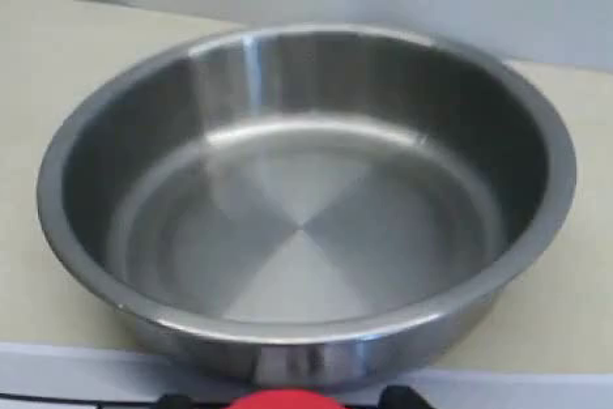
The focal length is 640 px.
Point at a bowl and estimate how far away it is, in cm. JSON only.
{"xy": [301, 196], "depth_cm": 27.2}
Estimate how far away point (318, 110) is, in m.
0.299
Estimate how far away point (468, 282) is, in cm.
17.2
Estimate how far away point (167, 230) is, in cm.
26.3
